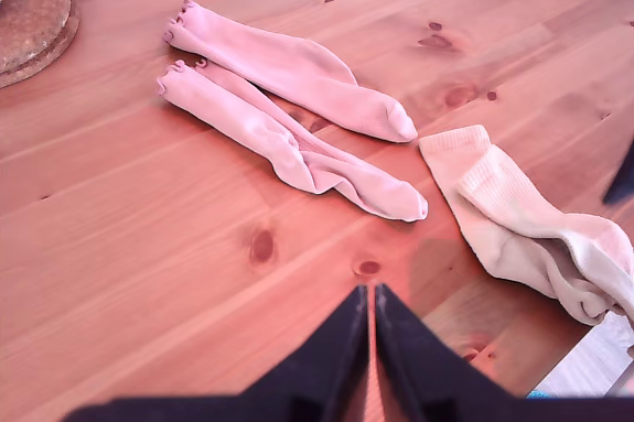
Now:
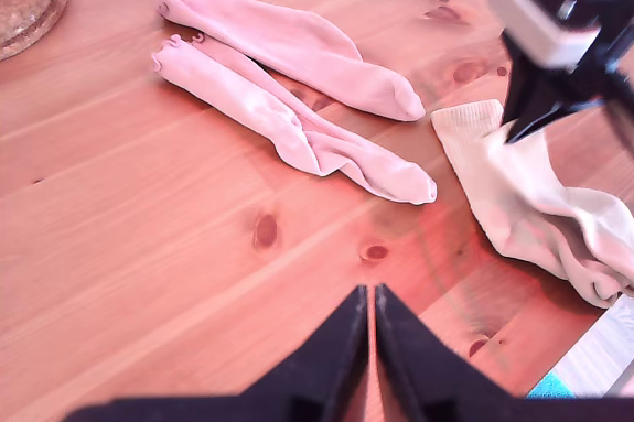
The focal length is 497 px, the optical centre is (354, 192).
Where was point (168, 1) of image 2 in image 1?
[173, 29]
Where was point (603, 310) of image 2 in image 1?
[590, 327]
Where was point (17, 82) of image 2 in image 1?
[27, 103]
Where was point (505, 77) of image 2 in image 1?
[495, 101]
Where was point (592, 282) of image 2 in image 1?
[580, 301]
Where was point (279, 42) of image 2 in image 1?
[278, 67]
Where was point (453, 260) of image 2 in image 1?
[444, 275]
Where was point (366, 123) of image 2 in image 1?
[360, 144]
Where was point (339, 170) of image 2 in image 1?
[333, 188]
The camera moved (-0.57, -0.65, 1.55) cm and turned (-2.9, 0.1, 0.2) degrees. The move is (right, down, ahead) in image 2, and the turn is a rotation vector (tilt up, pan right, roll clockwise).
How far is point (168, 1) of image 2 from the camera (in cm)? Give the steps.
Match in image 1: (173, 29)
Lens distortion: small
With the camera's turn undone = (173, 29) rotated by (2.9, -0.1, -0.2) degrees = (168, 1)
Shift in x = 168 - 168 = 0 px, too small to triangulate
Estimated depth ≈ 43.1 cm
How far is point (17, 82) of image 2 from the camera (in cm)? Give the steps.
Match in image 1: (27, 103)
Lens distortion: small
With the camera's turn undone = (27, 103) rotated by (2.9, -0.1, -0.2) degrees = (22, 78)
Shift in x = 22 - 17 = 5 px, too small to triangulate
Estimated depth ≈ 38.4 cm
